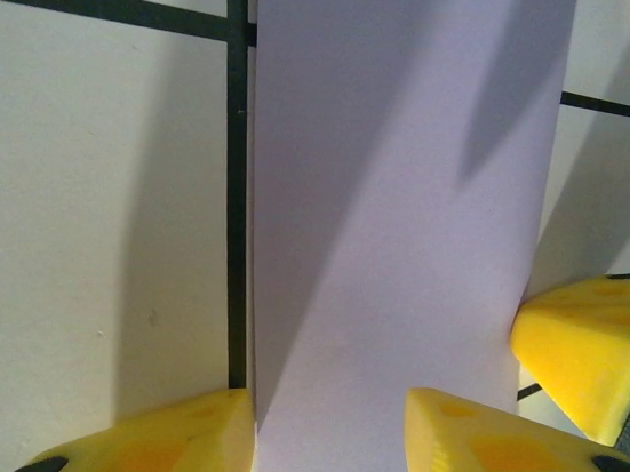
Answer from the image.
- what's the gap in depth from the spot at pixel (118, 320) to the spot at pixel (399, 354)
Give it in cm. Reply in plain English.
- About 4.1 cm further away.
- Depth check: which is nearer the camera, the spot at pixel (461, 388) or the spot at pixel (136, 224)? Reply in plain English.
- I'd say the spot at pixel (136, 224).
- How far away from the viewer does the spot at pixel (298, 68) sit, in cm? Reply in plain English.
- About 8.8 cm.
